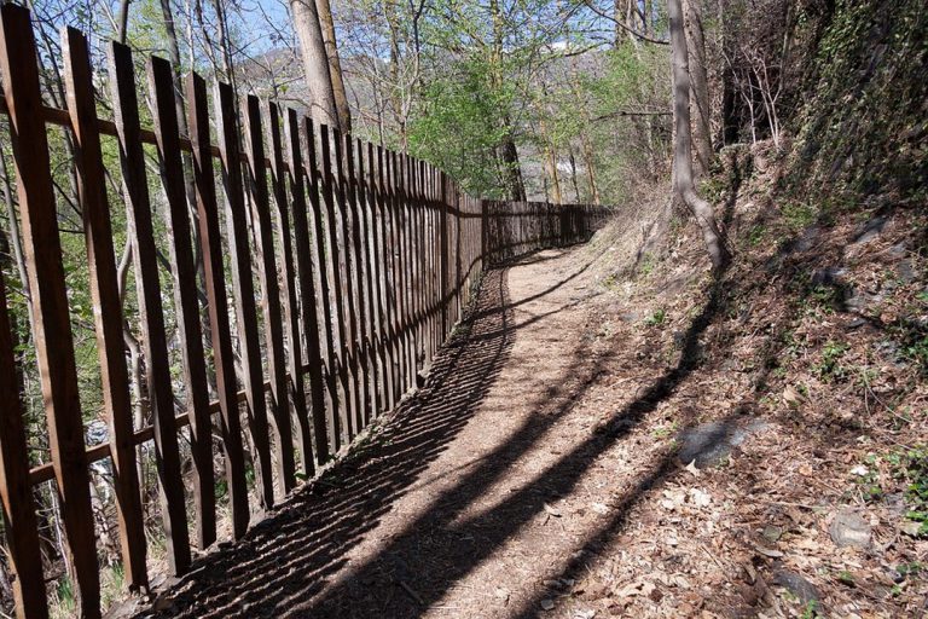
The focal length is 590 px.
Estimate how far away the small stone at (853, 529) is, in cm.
265.6
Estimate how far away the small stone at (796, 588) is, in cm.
242.8
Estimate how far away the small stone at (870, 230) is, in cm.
439.1
